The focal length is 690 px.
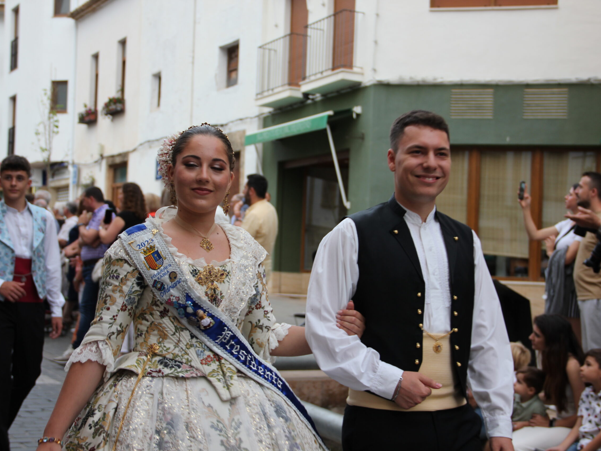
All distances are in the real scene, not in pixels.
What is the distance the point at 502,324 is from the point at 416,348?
45 centimetres

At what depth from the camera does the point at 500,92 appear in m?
12.1

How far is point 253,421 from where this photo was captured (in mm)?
2384

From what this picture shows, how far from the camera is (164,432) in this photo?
228 centimetres

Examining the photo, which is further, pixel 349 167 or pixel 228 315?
pixel 349 167

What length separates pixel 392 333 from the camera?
251 cm

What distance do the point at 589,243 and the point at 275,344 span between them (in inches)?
164

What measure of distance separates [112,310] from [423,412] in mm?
1175

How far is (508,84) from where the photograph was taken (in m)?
12.0

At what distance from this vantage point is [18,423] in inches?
219

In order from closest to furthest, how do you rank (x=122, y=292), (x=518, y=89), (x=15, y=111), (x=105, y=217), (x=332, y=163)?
(x=122, y=292), (x=105, y=217), (x=518, y=89), (x=332, y=163), (x=15, y=111)

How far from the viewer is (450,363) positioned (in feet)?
8.41

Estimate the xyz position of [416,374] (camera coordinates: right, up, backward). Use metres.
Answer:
(0.41, -0.52, -2.42)

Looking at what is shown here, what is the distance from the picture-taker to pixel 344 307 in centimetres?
256

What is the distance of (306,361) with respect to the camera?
412 centimetres

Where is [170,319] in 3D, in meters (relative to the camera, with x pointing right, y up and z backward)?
(-0.47, -0.34, -2.49)

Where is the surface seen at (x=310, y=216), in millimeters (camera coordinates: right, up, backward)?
(234, 200, -15827)

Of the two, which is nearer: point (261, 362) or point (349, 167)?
point (261, 362)

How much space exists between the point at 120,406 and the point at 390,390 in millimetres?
926

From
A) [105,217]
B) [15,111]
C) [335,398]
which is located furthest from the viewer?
[15,111]

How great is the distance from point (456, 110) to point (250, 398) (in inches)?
421

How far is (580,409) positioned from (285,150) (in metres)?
11.2
